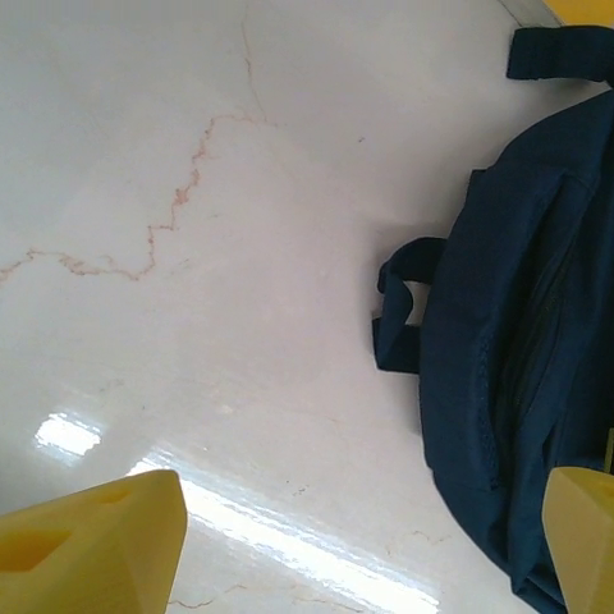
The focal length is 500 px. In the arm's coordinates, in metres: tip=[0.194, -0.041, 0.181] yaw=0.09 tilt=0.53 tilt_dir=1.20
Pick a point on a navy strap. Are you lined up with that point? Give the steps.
Navy strap: pixel (397, 342)
Going straight down, the gripper lands at: (283, 373)
Gap right in the picture: about 0.058 m
Gap up in the picture: about 0.014 m
Picture right, in the arm's axes = (cos(yaw), sin(yaw)) = (cos(0.09), sin(0.09)) = (0.996, 0.090)
Picture up, in the arm's axes = (-sin(yaw), cos(yaw)) = (-0.090, 0.996)
Move = gap right * picture right + gap up * picture up = 0.058 * (0.996, 0.090) + 0.014 * (-0.090, 0.996) = (0.057, 0.019) m
Target = tip + move = (0.194, -0.041) + (0.057, 0.019) = (0.251, -0.022) m
Length of the move = sqrt(0.057^2 + 0.019^2) = 0.060 m
Lined up (within 0.02 m)? 0.060 >= 0.02, so no
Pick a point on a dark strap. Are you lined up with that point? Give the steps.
Dark strap: pixel (576, 51)
Going straight down, the gripper lands at: (283, 373)
Gap right in the picture: about 0.149 m
Gap up in the picture: about 0.165 m
Picture right, in the arm's axes = (cos(yaw), sin(yaw)) = (cos(0.09), sin(0.09)) = (0.996, 0.090)
Picture up, in the arm's axes = (-sin(yaw), cos(yaw)) = (-0.090, 0.996)
Move = gap right * picture right + gap up * picture up = 0.149 * (0.996, 0.090) + 0.165 * (-0.090, 0.996) = (0.134, 0.178) m
Target = tip + move = (0.194, -0.041) + (0.134, 0.178) = (0.328, 0.137) m
Length of the move = sqrt(0.134^2 + 0.178^2) = 0.223 m
Lined up (within 0.02 m)? 0.223 >= 0.02, so no
